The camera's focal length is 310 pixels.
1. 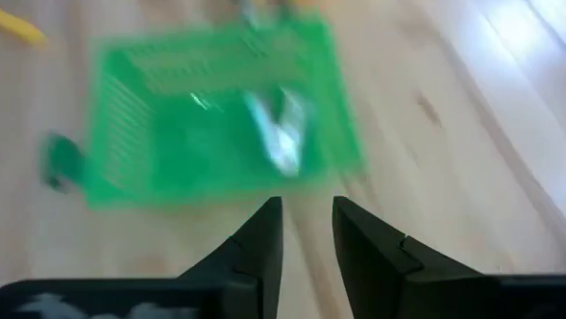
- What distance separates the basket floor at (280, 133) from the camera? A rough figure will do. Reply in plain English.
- I'd estimate 9 inches.
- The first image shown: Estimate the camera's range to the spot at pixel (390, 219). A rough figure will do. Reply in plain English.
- Around 8 inches.
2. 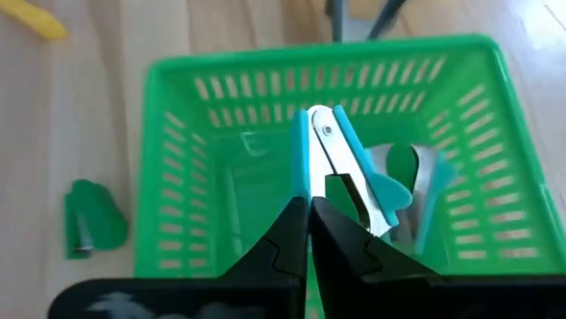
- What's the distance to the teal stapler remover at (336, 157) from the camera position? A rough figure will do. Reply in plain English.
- The teal stapler remover at (336, 157) sits about 5 inches away.
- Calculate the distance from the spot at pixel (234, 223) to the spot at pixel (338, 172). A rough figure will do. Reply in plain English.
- About 3 inches apart.
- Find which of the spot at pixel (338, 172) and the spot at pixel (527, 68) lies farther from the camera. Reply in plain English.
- The spot at pixel (527, 68), I'd say.
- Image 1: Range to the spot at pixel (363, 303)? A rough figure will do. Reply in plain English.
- The camera is 3 inches from the spot at pixel (363, 303).
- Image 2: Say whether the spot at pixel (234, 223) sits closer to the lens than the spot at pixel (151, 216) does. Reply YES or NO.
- NO
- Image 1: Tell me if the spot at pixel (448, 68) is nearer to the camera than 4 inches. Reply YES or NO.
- NO
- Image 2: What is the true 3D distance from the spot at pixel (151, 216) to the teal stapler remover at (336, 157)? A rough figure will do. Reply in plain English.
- approx 3 inches
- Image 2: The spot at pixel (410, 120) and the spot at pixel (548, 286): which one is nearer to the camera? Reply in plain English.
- I'd say the spot at pixel (548, 286).
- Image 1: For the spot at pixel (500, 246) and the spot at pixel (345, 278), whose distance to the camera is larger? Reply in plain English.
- The spot at pixel (500, 246), it's more distant.
